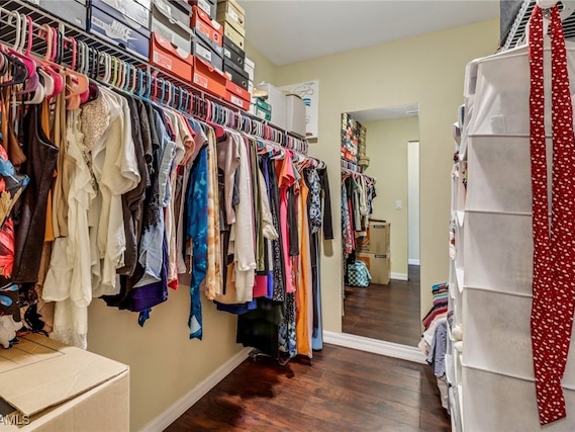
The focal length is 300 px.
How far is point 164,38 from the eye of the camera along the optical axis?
1.29 m

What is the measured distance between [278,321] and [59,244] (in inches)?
57.3

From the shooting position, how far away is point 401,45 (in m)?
2.48

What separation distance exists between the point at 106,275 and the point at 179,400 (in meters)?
1.22

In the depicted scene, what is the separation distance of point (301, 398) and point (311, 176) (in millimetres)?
1543

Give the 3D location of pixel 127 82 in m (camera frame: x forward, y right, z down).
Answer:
(1.18, -0.64, -0.53)

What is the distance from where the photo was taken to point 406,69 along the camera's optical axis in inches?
96.6

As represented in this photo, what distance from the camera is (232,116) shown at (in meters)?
1.74

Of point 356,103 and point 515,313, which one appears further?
point 356,103

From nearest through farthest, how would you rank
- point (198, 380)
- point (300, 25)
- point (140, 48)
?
1. point (140, 48)
2. point (198, 380)
3. point (300, 25)

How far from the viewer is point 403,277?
2.59 m

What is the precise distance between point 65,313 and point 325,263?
84.1 inches

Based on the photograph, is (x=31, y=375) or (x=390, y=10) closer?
(x=31, y=375)

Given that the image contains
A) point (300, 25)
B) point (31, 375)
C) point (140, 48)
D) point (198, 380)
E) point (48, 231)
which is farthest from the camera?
point (300, 25)

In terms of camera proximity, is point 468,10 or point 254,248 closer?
point 254,248

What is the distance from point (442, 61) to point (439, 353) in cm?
212

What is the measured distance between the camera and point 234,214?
4.72 feet

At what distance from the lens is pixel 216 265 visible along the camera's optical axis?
1.34 m

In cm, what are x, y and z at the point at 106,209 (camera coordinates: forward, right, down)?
(95, -58, -2)

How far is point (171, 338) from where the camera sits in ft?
5.54

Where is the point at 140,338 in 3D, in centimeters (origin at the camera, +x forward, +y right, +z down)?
(151, -75, 62)

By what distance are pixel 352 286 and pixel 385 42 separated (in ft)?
7.01

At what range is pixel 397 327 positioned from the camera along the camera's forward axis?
255 cm
